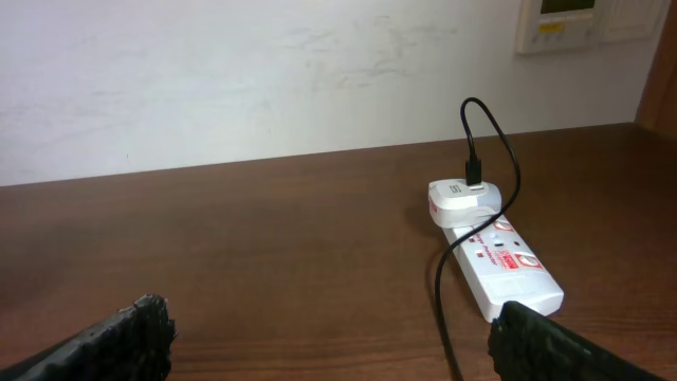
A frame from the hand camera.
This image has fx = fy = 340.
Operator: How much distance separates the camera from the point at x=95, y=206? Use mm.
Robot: About 532mm.
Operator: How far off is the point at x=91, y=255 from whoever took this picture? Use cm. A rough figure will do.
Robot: About 42cm.
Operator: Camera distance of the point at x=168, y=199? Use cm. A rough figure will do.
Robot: About 53cm.
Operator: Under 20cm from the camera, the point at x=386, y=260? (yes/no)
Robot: No.
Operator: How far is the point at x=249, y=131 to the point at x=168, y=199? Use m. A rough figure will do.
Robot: About 0.17m.
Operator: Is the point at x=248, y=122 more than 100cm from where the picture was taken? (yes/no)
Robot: No.
